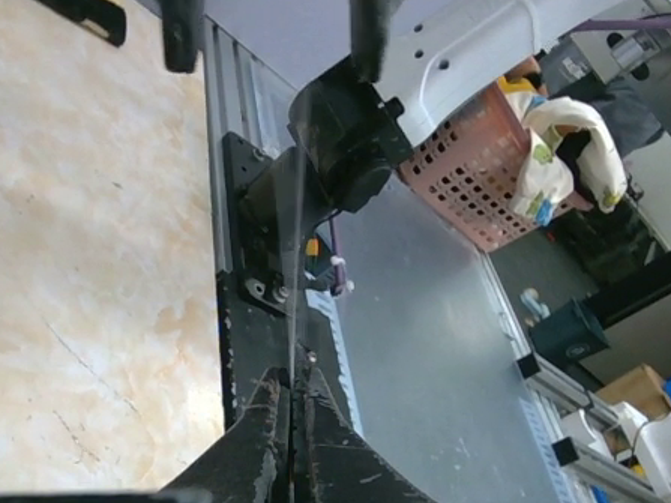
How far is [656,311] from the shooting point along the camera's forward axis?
4.284 metres

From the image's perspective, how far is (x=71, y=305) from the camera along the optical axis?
1.121 feet

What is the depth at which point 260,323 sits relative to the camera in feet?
1.540

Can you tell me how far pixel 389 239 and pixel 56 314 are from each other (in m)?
0.491

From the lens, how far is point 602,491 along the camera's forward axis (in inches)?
32.38

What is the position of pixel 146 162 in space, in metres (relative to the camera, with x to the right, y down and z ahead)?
(-0.143, -0.066, 0.482)

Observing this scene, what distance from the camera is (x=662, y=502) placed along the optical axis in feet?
2.905

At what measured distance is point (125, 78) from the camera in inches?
20.87

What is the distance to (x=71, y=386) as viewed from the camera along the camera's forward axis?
0.311 m

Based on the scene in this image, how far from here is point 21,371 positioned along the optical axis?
11.59 inches

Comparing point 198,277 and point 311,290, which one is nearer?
point 198,277

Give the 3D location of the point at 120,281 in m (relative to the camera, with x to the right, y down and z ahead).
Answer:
(-0.131, 0.018, 0.384)

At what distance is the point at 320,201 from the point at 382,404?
6.88 inches

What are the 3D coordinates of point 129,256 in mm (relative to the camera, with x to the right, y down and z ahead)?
(-131, 3, 405)

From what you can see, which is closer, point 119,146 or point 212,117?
point 119,146

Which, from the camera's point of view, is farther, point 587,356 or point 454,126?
point 587,356

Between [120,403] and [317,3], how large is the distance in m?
0.576

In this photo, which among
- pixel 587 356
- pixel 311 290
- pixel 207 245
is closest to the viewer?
pixel 207 245

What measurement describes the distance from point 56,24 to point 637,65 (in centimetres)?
83.9

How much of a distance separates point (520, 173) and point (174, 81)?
0.501 m

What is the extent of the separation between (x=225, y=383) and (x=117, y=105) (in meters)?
0.238

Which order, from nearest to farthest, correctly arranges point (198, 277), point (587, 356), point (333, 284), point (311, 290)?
point (198, 277) → point (311, 290) → point (333, 284) → point (587, 356)

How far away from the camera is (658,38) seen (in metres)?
0.986
